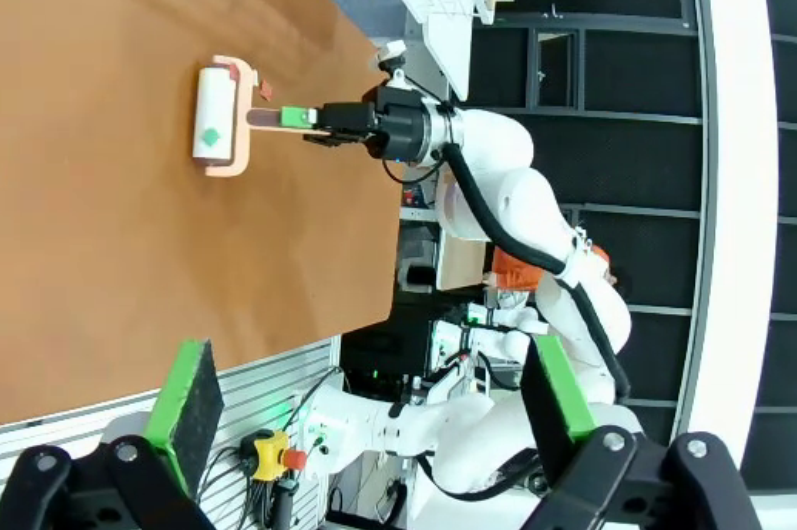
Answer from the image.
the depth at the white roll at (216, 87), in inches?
Approx. 23.3 inches
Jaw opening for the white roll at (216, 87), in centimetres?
Approx. 4.3 centimetres
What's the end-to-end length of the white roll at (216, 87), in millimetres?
Approx. 104 millimetres
